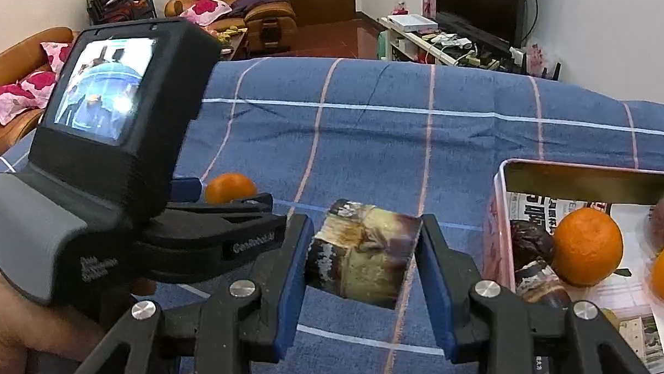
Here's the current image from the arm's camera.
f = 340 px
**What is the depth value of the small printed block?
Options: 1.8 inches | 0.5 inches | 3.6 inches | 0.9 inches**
3.6 inches

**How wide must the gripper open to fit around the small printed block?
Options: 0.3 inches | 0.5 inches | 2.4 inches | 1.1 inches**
1.1 inches

